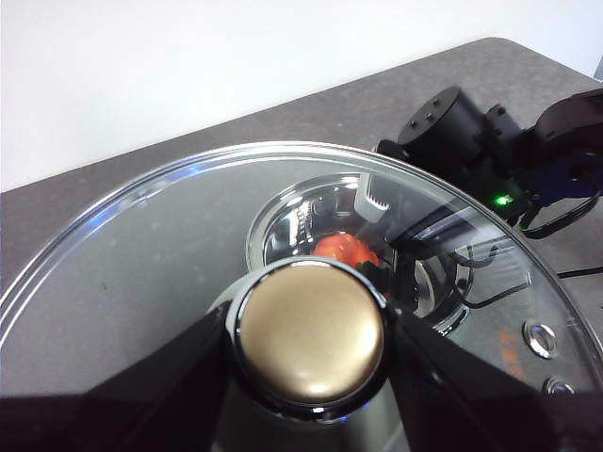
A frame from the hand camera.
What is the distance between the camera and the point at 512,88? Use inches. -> ~36.2 in.
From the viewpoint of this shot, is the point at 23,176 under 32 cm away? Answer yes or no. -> No.
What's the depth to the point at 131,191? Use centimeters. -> ~18.3 cm.
